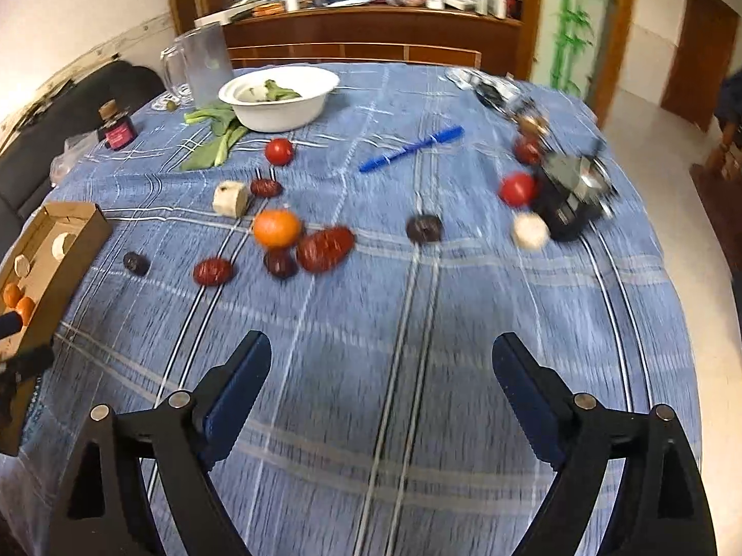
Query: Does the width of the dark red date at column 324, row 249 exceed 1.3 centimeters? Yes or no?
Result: yes
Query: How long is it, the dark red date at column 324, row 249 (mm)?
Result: 44 millimeters
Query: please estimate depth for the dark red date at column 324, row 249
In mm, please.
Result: 211 millimeters
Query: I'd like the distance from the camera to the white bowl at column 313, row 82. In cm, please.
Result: 38 centimeters
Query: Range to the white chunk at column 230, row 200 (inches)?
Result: 9 inches
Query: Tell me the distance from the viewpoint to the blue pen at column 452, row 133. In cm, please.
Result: 33 centimeters
